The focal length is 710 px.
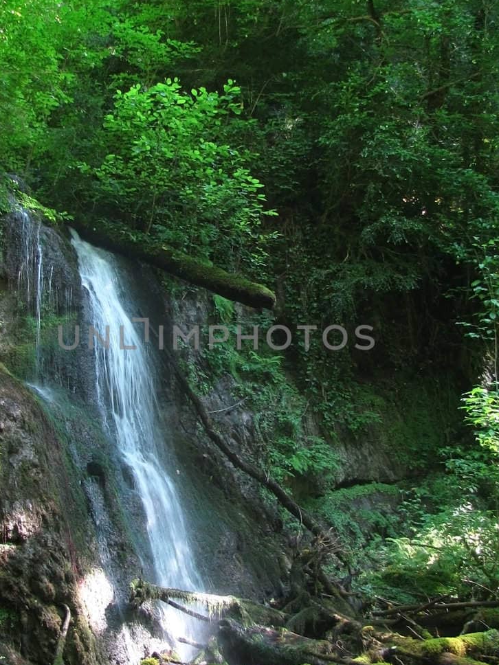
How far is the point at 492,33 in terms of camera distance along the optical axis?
13.5 metres

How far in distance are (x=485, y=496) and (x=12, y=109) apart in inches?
345

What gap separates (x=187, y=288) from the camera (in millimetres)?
11527

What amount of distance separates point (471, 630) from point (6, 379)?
16.8 feet

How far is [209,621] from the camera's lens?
7178mm

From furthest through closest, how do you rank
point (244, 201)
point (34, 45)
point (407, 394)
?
point (407, 394) → point (244, 201) → point (34, 45)

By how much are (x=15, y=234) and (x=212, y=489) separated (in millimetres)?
4334

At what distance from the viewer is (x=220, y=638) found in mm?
6946

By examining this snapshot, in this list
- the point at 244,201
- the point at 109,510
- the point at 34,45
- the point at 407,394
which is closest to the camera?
the point at 109,510

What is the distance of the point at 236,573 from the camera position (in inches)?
353

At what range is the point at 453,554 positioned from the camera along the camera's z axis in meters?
8.17

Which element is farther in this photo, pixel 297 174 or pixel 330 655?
pixel 297 174

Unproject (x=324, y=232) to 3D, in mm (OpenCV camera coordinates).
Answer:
(1450, -1943, 13916)

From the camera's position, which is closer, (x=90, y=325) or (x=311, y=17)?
(x=90, y=325)

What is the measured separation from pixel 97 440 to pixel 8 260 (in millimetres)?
2434

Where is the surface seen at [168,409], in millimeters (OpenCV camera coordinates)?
(-1179, 1123, 10279)

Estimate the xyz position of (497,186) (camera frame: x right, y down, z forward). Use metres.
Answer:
(4.64, -2.74, 13.62)

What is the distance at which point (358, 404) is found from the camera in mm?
12973

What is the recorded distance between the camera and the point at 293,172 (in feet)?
45.7

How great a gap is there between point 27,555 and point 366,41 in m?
12.5

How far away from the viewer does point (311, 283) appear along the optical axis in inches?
527

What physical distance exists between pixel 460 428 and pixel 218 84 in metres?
8.33

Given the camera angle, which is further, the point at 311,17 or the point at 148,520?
the point at 311,17
